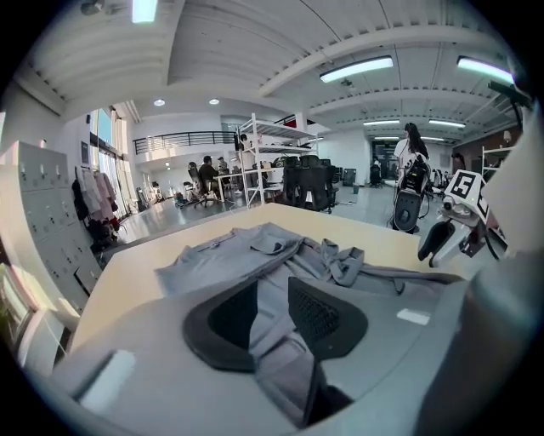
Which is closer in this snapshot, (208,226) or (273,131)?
(208,226)

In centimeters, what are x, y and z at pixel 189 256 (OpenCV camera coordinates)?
(-24.9, 12.8, 35.3)

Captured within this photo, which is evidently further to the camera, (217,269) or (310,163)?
(310,163)

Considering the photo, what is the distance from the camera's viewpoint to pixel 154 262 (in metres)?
0.338

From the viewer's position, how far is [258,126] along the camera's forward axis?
6.747 feet

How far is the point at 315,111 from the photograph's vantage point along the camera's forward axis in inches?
122.46

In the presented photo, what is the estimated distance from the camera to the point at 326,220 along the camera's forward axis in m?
0.551

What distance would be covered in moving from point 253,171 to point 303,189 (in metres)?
0.990

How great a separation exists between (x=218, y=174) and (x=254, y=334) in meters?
3.679

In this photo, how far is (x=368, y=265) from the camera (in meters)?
0.237

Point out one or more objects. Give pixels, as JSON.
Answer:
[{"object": "shelf rack", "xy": [254, 162]}]

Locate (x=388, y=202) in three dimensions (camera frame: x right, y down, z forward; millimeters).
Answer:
(3512, -404, 3007)

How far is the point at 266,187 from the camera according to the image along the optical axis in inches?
96.53

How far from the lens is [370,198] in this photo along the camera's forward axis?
3.440 m

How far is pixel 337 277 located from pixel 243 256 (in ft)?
0.807

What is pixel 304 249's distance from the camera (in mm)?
343

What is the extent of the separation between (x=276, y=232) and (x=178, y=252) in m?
0.365

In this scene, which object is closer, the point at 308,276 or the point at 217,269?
the point at 308,276
